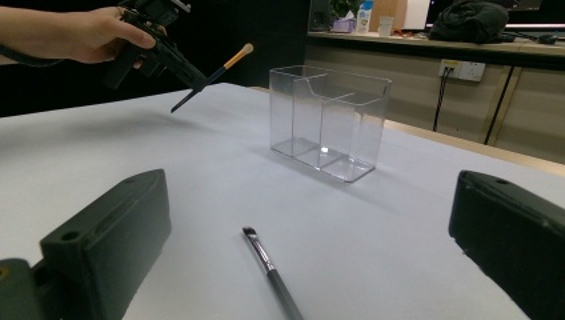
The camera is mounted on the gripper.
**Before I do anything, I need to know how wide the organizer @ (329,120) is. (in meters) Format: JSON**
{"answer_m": 0.132}

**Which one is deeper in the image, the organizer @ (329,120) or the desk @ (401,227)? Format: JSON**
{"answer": "organizer"}

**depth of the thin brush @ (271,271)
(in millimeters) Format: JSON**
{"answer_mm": 191}

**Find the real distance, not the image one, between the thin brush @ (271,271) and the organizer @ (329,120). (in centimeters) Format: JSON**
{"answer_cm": 16.2}

